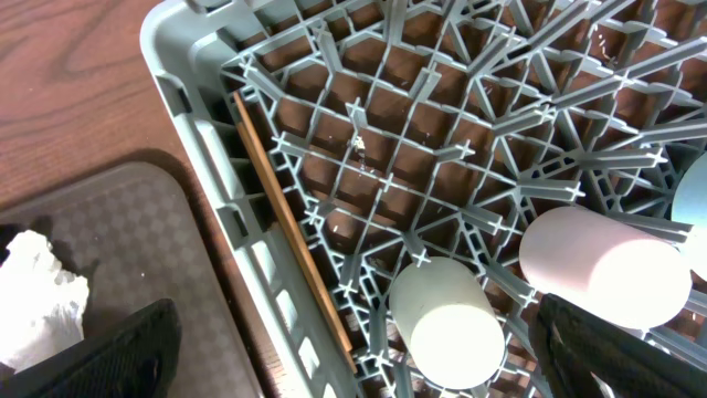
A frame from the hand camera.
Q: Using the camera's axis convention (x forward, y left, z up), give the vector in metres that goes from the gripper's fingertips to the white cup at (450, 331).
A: (0.125, -0.062, -0.047)
